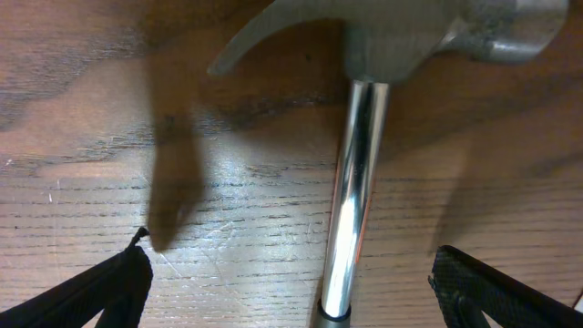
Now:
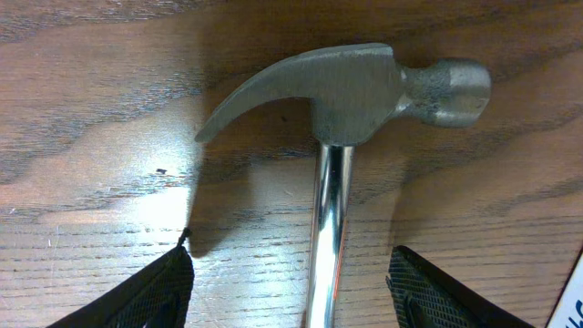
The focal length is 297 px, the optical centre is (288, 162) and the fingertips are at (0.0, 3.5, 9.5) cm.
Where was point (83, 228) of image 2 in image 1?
[85, 182]
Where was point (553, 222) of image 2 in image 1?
out of view
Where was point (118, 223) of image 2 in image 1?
[123, 178]
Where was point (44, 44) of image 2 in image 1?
out of view
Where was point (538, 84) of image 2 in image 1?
out of view
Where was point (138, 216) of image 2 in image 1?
[145, 170]
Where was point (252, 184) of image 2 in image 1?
[269, 135]
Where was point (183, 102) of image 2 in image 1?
[192, 36]
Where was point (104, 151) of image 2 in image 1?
[105, 94]
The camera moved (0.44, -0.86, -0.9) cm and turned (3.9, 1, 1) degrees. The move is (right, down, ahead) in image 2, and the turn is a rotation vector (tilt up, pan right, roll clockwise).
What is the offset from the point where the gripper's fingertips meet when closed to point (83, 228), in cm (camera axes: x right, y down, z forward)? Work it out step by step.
Same point in image 1: (85, 182)
Lens distortion: small
With the camera's turn undone = (85, 182) rotated by (-3.9, -1, -1) degrees = (76, 206)
Disparity in y = 206 - 228 = -22 px
Pixels from centre = 206 - 162 = 44 px
Depth = (focal length * move down - pixels from centre * move ahead) / disparity = (297 * (-0.86) - 44 * (-0.9)) / (-22) = (-255.42 - (-39.6)) / (-22) = -215.82 / (-22) = 9.8 cm
Right of the camera: about -6.9 cm
Down from the camera: about 2.2 cm
Offset = (right, down, depth) - fingertips = (-6.9, 2.2, 9.8) - (0.0, 3.5, 9.5) = (-6.9, -1.3, 0.3) cm
If I closed now, would that point be between the fingertips? no
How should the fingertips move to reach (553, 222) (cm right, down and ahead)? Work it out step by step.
Same point in image 1: out of view, so can't triangulate
Estimated depth: about 9.7 cm
Right of the camera: about 8.8 cm
Down from the camera: about 2.0 cm
Offset = (right, down, depth) - fingertips = (8.8, 2.0, 9.7) - (0.0, 3.5, 9.5) = (8.8, -1.5, 0.2) cm
If I closed now, would that point be between the fingertips? no
